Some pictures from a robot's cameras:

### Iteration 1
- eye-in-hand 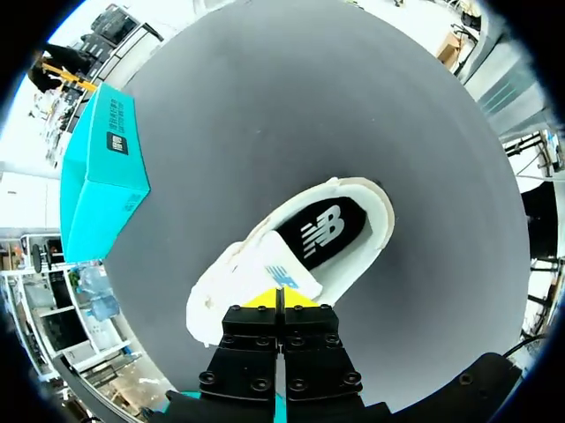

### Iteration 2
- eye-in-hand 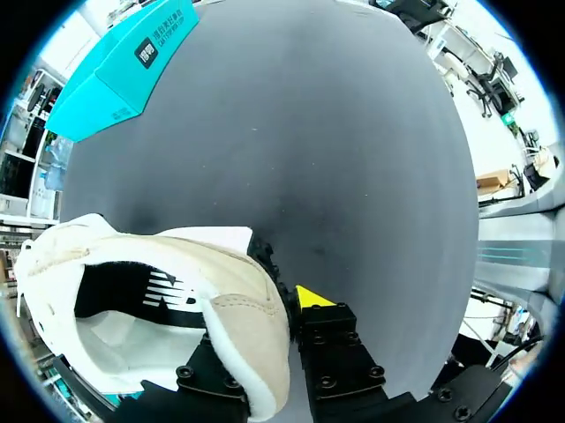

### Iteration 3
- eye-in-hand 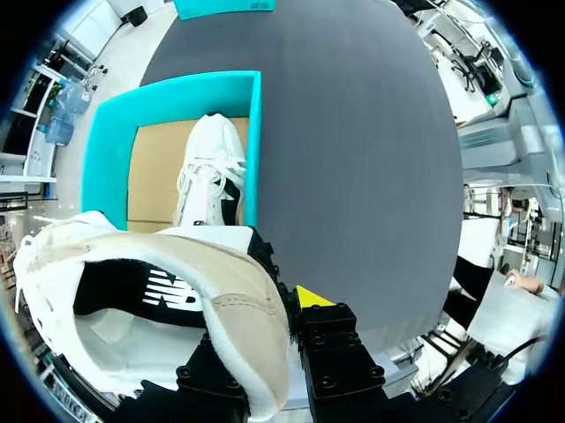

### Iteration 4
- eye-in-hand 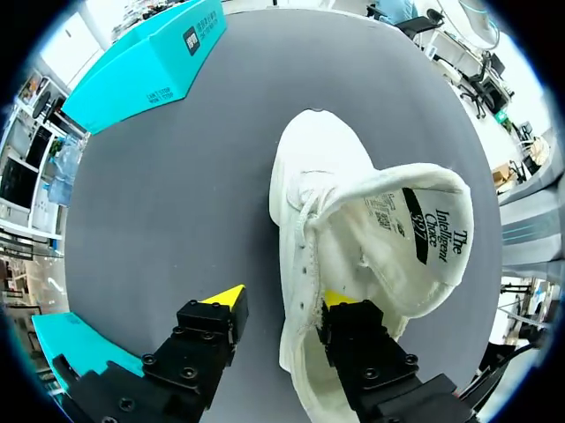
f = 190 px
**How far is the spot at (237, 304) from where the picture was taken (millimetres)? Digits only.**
90

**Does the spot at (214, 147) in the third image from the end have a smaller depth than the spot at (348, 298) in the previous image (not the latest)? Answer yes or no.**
yes

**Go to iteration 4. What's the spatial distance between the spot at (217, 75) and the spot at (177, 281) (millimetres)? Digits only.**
332

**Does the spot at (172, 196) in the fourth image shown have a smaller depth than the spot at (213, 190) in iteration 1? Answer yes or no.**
yes

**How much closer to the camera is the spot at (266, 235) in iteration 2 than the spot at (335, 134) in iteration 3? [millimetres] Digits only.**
128

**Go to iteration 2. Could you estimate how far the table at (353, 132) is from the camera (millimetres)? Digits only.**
221

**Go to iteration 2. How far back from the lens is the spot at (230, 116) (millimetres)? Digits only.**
223

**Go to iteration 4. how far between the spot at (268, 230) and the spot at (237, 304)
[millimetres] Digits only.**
107

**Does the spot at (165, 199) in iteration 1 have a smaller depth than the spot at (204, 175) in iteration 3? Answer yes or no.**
no

